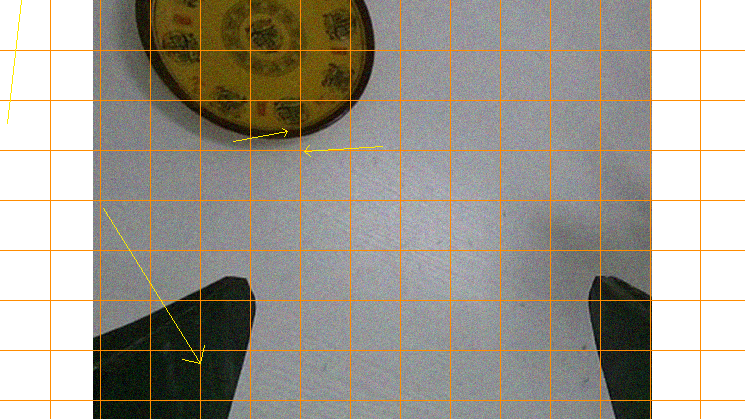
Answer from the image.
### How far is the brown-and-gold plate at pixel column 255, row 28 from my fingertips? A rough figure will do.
294 mm

